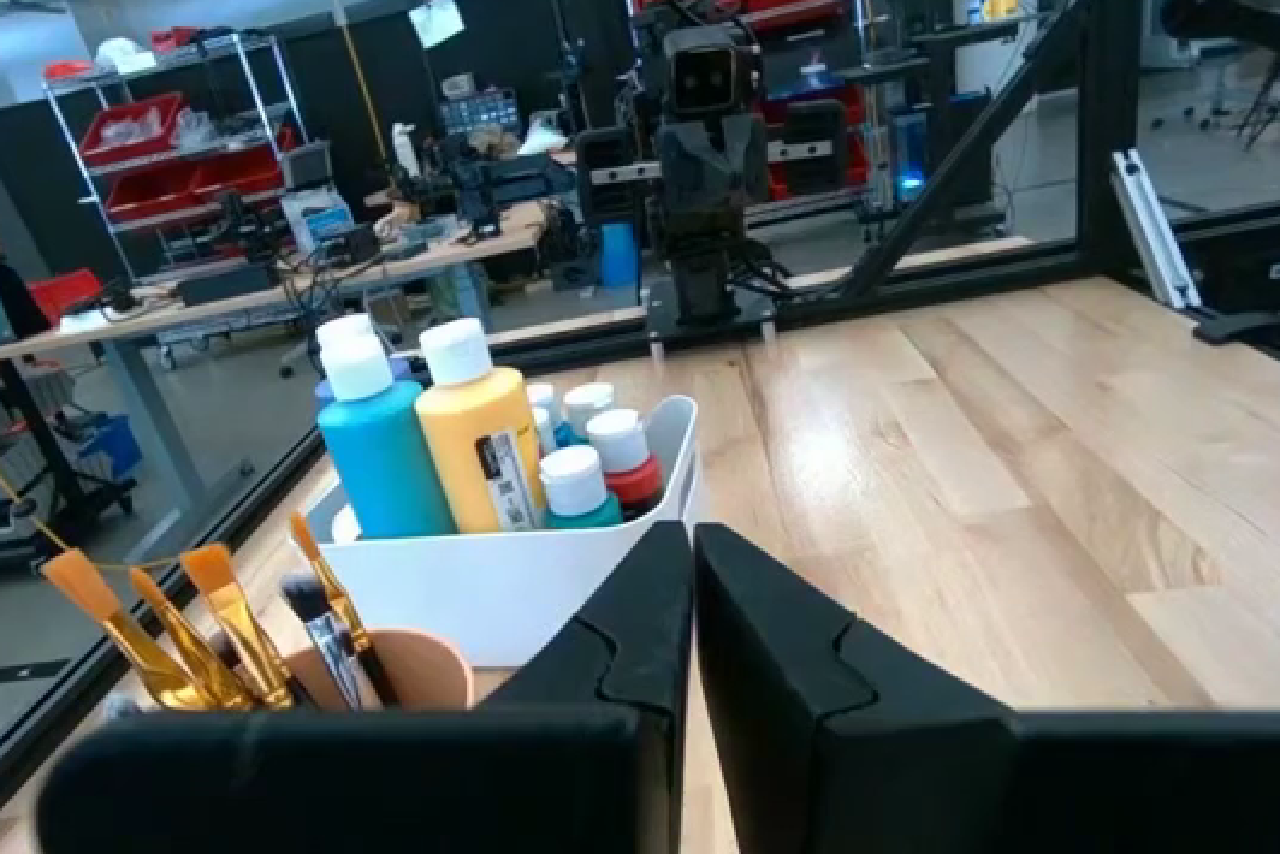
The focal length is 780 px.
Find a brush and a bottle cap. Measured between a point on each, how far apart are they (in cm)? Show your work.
Brush: at (70, 568), depth: about 17.7 cm
Bottle cap: at (455, 350), depth: about 33.1 cm
Offset across the image: about 8.7 cm
Depth offset = 33.1 - 17.7 = 15.4 cm
Straight-line distance = sqrt(offset across the image^2 + depth offset^2) = sqrt(8.7^2 + 15.4^2) = 17.7 cm
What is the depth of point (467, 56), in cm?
445.8
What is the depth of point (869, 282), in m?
0.733
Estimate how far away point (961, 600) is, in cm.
36.1
